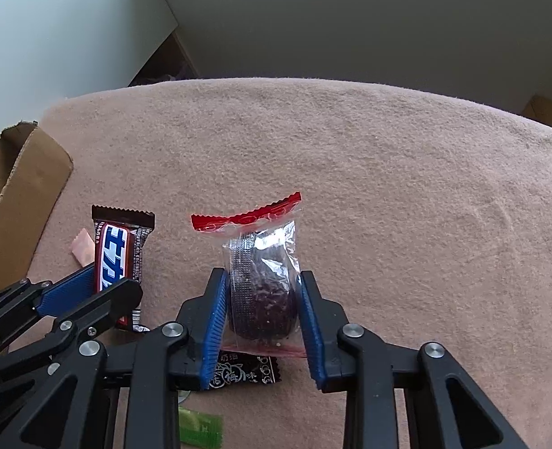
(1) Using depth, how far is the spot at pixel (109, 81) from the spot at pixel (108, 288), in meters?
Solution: ~0.523 meters
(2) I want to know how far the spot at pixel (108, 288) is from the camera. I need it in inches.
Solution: ~4.6 inches
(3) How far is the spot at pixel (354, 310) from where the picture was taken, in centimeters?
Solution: ~13.2 centimeters
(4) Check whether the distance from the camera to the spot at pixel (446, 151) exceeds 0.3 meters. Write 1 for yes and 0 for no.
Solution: 0
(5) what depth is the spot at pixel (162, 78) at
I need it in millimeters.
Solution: ~648 millimeters
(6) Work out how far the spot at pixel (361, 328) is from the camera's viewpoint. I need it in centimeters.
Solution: ~8.1 centimeters
